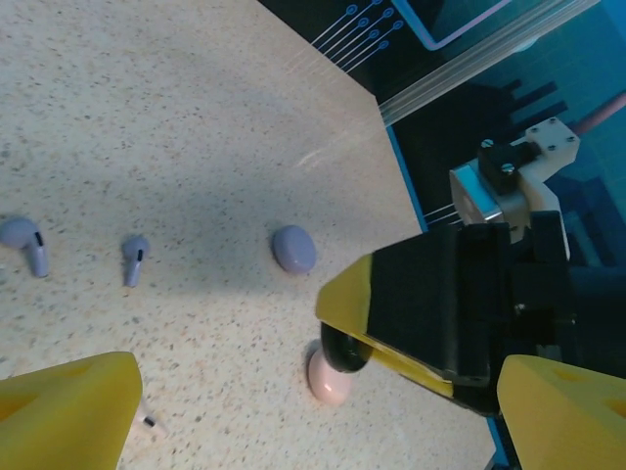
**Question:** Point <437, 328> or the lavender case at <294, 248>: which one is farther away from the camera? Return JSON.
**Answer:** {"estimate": "lavender case at <294, 248>"}

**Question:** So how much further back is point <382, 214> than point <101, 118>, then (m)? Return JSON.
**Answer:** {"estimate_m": 0.338}

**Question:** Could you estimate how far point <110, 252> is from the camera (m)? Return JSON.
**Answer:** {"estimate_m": 0.237}

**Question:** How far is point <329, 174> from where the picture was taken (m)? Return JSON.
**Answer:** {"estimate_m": 0.513}

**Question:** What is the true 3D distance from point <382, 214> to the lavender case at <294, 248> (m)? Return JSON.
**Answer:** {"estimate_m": 0.283}

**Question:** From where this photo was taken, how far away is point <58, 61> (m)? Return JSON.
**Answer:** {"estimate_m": 0.257}

